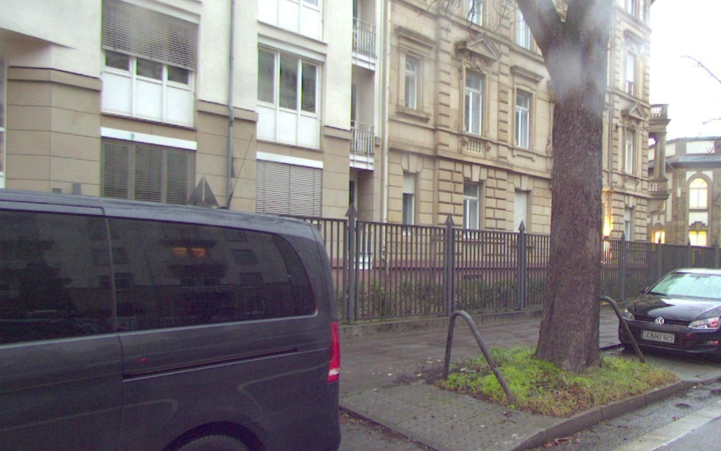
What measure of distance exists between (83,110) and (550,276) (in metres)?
10.6

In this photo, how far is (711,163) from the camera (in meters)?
38.4

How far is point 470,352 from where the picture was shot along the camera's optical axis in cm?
868

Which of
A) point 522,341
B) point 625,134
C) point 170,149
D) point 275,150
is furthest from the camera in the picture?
point 625,134

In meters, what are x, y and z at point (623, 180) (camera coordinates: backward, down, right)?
(-28.73, -2.17, 13.12)

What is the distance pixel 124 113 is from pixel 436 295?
26.4 feet

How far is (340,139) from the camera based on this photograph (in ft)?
57.7

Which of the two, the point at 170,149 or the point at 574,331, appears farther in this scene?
the point at 170,149

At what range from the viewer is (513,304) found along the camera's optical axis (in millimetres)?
13355

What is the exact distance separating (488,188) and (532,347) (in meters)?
14.0

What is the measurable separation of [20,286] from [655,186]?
3288 cm

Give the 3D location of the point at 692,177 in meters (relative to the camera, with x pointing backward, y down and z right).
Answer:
(-38.80, -3.15, 22.53)

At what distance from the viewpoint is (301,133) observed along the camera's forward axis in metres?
17.0

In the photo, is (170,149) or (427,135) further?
(427,135)

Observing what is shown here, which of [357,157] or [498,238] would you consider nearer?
[357,157]

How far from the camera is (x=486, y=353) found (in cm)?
779

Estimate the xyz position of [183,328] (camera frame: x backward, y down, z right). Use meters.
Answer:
(-3.06, 0.50, -0.88)

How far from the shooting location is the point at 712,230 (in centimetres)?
3838

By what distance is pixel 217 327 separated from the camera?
318cm

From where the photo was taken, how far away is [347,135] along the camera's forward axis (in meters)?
17.6

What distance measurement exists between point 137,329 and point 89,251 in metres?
0.41

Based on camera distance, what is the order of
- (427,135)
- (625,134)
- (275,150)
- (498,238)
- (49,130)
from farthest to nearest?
(625,134) > (498,238) > (427,135) > (275,150) > (49,130)

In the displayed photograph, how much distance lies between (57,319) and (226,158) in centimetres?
1278
